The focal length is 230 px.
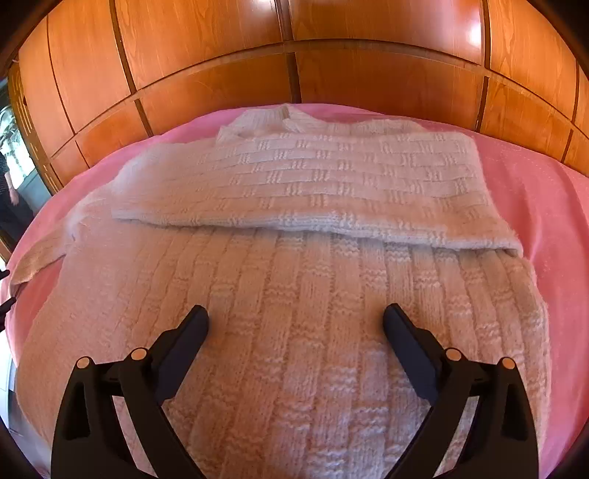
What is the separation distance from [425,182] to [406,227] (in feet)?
0.177

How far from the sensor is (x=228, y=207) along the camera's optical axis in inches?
6.32

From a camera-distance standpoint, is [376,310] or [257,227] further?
[257,227]

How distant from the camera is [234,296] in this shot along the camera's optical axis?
0.129 metres

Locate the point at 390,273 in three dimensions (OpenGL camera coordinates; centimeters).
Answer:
(5.7, -1.5, -12.7)

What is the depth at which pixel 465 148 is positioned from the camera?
0.516 feet

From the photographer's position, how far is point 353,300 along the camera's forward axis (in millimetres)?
120

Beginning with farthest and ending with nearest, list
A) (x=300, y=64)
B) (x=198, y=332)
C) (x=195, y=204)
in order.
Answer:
1. (x=300, y=64)
2. (x=195, y=204)
3. (x=198, y=332)

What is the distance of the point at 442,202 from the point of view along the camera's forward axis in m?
0.145

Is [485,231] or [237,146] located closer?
[485,231]

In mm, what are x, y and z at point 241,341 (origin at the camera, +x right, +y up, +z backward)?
(-28, -49, -112)

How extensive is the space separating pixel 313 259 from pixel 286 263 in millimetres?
17

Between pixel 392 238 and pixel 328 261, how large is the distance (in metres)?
0.044

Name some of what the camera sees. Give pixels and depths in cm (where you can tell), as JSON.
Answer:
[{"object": "cream knitted sweater", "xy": [295, 302], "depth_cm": 12.3}, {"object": "glossy orange-brown wooden wardrobe", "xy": [295, 48]}, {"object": "pink blanket", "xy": [534, 192]}]

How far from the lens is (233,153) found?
204 millimetres

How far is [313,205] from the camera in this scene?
149 millimetres

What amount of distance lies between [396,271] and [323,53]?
396mm

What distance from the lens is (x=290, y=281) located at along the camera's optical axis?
0.131 meters
